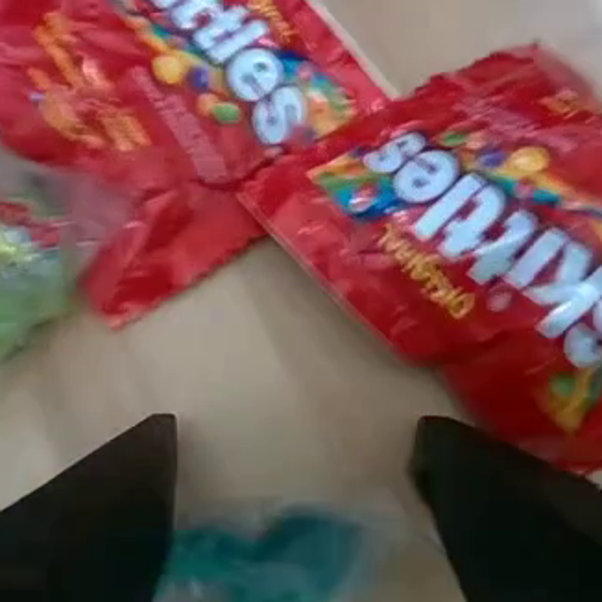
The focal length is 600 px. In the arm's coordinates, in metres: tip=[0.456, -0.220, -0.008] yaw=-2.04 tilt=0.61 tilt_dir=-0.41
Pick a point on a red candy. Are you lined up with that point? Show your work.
Red candy: at (538, 264)
Going straight down, the gripper lands at: (313, 439)
Gap right in the picture: about 0.034 m
Gap up in the picture: about 0.024 m
Picture right, in the arm's axes = (cos(yaw), sin(yaw)) = (cos(-2.04), sin(-2.04)) = (-0.452, -0.892)
Picture up, in the arm's axes = (-sin(yaw), cos(yaw)) = (0.892, -0.452)
Move = gap right * picture right + gap up * picture up = 0.034 * (-0.452, -0.892) + 0.024 * (0.892, -0.452) = (0.006, -0.041) m
Goal = tip + move = (0.456, -0.220) + (0.006, -0.041) = (0.462, -0.261) m
Distance to move = sqrt(0.006^2 + (-0.041)^2) = 0.041 m
Lined up (within 0.02 m)? 0.041 >= 0.02, so no
